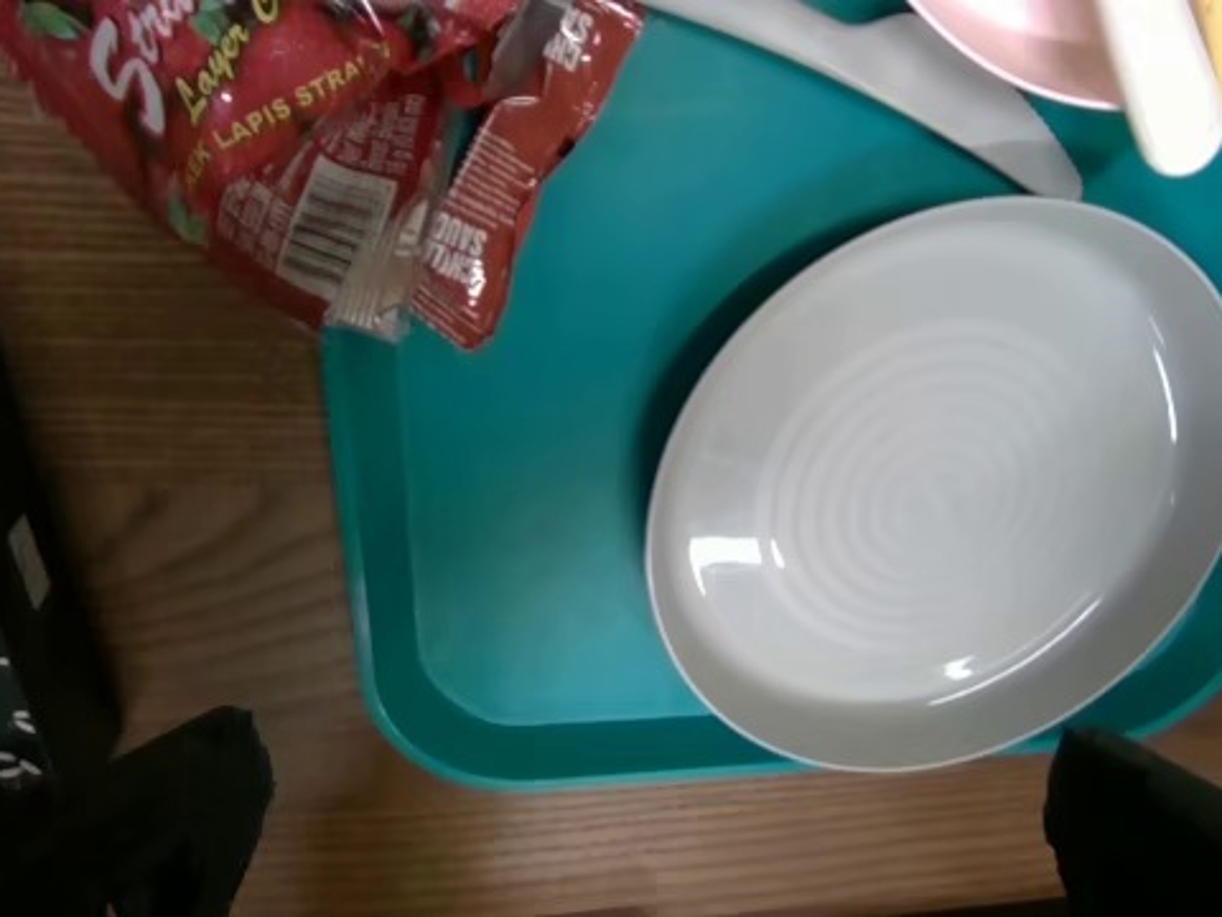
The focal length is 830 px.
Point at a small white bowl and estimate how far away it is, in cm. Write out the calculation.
Position in the image: (948, 495)
Edges: (693, 684), (1208, 284)
Span in the image = √((1208 − 693)² + (684 − 284)²) = 652 px
Physical span ≈ 18.9 cm
Depth = focal length × physical span / span in the image = 830 × 18.9 / 652 = 24.1 cm
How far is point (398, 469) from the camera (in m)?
0.229
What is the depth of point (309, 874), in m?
0.287
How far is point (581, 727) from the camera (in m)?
0.273
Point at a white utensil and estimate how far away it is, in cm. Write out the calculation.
Position in the image: (1151, 80)
Edges: (1124, 93), (1211, 67)
Span in the image = √((1211 − 1124)² + (93 − 67)²) = 91 px
Physical span ≈ 2.1 cm
Depth = focal length × physical span / span in the image = 830 × 2.1 / 91 = 19.2 cm
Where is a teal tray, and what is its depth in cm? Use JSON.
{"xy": [739, 166], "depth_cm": 21.3}
